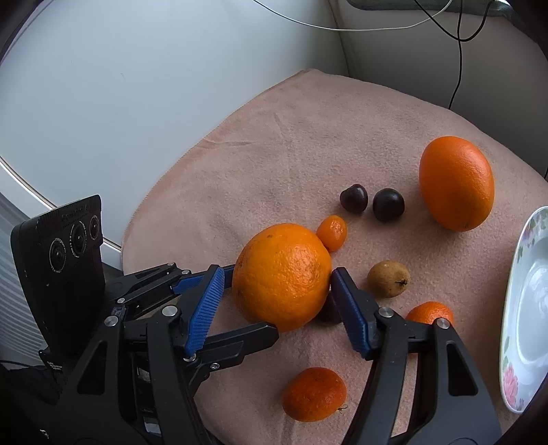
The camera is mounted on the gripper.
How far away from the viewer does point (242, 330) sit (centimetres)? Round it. 9
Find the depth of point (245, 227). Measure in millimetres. 200
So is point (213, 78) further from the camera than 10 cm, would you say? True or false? true
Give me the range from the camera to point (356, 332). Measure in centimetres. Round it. 7
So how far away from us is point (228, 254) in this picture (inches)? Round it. 8
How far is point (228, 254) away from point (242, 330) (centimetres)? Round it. 11
